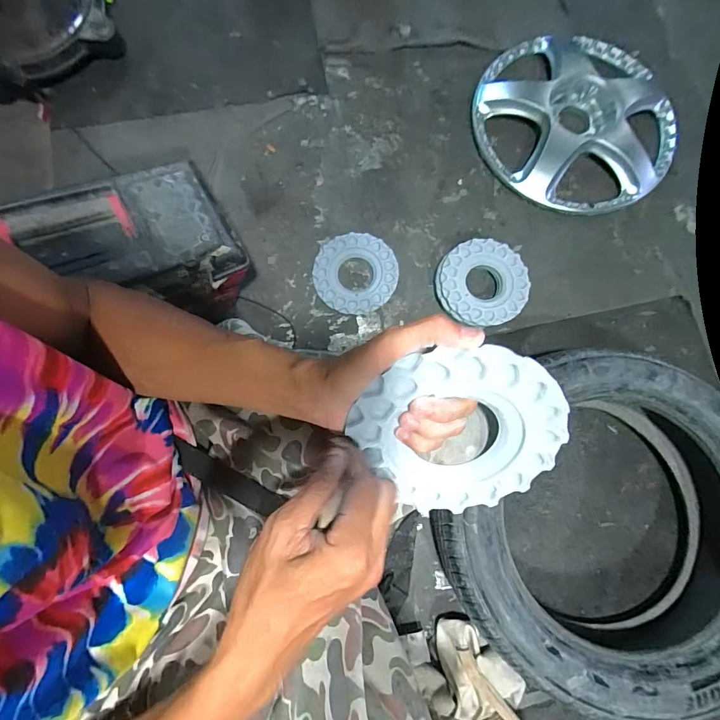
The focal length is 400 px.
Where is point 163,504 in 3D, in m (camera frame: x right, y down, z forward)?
(-0.163, 0.120, 0.333)

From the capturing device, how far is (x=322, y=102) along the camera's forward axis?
0.891 m

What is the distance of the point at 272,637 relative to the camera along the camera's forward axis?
23.5 cm

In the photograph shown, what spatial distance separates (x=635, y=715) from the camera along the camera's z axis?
1.683 feet

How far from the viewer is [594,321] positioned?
0.801 m

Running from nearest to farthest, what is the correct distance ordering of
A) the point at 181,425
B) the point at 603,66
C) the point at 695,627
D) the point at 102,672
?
the point at 102,672, the point at 181,425, the point at 695,627, the point at 603,66

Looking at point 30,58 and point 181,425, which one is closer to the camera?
point 181,425

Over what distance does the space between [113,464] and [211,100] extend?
89.5 centimetres

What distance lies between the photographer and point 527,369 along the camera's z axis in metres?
0.272

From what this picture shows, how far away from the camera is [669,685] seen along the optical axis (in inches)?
20.75

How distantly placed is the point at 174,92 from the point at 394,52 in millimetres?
505

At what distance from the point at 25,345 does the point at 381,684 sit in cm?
37.8

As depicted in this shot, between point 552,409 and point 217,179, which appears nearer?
point 552,409

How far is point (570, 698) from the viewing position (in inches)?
20.49

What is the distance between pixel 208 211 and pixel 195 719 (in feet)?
1.949

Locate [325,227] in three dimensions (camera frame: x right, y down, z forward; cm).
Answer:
(-7.1, -27.2, 82.8)

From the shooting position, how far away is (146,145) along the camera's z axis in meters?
0.878

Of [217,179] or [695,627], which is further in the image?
[217,179]

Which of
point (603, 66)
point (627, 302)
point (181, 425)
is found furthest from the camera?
point (603, 66)

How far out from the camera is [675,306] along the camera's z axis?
2.663 ft

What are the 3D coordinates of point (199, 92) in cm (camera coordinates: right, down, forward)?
(-36.0, -60.0, 90.0)

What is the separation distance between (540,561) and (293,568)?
0.624 meters

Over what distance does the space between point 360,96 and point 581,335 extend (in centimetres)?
70.7
